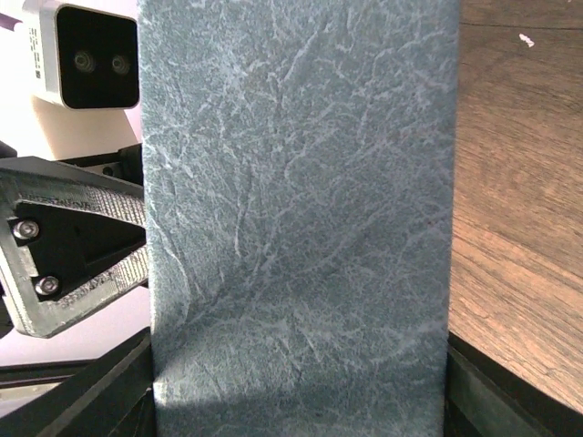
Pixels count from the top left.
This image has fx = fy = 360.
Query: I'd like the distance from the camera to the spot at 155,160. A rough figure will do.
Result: Roughly 7cm from the viewpoint.
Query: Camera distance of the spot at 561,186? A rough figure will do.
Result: I'd estimate 22cm.
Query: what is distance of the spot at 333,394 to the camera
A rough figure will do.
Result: Roughly 8cm from the viewpoint.
